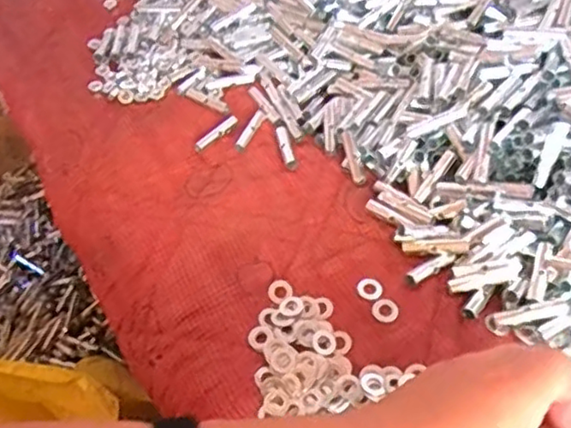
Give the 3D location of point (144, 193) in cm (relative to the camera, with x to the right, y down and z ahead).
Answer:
(-11.0, -1.6, 49.1)

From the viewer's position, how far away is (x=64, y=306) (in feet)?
2.721

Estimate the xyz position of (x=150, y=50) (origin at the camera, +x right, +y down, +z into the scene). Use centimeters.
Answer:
(-12.4, -14.9, 57.5)

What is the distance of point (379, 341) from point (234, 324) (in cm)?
9.2

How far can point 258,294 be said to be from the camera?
1.392 feet

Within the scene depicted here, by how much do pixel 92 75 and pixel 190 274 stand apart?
0.776ft

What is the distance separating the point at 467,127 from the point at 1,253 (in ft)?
2.086

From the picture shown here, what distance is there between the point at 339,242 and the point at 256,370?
10.7 centimetres

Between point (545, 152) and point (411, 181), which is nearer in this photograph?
point (545, 152)

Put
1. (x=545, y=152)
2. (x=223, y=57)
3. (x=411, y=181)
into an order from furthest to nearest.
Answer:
(x=223, y=57) → (x=411, y=181) → (x=545, y=152)

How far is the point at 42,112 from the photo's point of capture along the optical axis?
54.2 cm

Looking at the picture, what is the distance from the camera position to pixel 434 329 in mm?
410

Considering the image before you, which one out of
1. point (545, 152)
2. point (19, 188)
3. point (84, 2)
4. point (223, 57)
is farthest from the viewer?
point (19, 188)

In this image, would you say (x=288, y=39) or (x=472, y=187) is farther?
(x=288, y=39)

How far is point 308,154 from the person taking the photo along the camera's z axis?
506 mm

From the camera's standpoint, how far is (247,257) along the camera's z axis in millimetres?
438

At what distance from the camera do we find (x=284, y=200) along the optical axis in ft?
1.552

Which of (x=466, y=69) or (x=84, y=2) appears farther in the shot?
(x=84, y=2)

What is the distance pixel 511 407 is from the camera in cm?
29.3

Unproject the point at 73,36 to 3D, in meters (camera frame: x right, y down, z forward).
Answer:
(-0.204, -0.170, 0.598)

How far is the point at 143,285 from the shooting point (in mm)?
445

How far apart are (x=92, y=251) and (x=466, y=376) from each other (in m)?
0.295

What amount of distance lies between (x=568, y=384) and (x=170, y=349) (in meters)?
0.232
